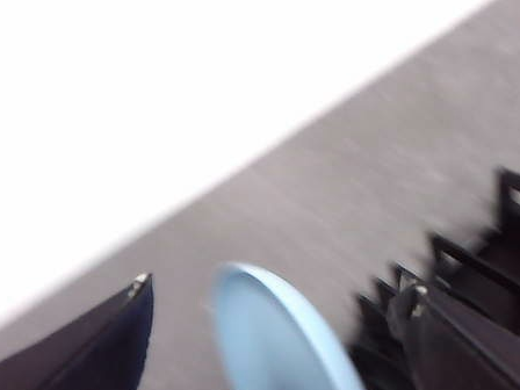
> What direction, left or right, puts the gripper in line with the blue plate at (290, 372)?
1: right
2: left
1
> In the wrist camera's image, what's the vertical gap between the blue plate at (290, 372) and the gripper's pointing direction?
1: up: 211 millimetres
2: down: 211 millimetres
2
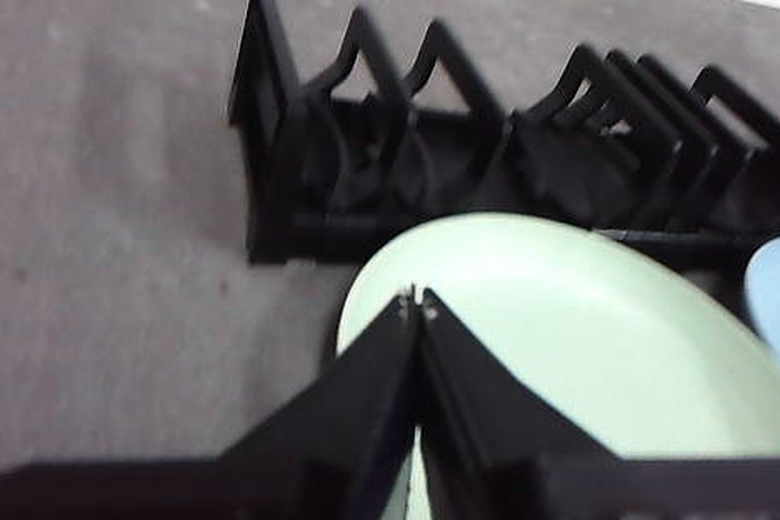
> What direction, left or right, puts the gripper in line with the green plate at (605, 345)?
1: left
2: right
2
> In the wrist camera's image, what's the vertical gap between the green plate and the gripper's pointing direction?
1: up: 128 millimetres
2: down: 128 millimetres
2
